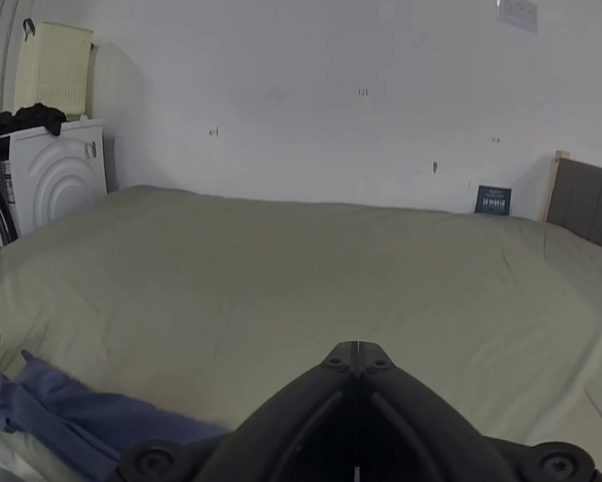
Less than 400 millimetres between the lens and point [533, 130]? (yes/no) No.
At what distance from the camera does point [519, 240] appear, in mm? 774 millimetres.
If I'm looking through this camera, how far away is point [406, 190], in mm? 1170 millimetres.
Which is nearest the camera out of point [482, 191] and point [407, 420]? Point [407, 420].
